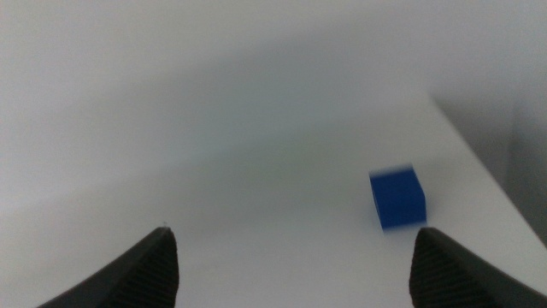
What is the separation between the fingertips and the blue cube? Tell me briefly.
Estimated at 31.2 cm.
